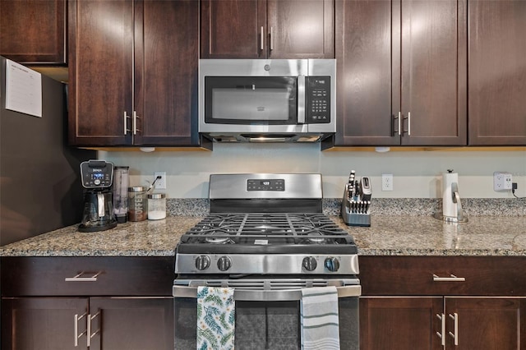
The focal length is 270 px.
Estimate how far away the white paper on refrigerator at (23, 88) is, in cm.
126.8
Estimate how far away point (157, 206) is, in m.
1.712
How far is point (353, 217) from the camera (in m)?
1.525
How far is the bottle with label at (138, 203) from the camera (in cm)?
166.9
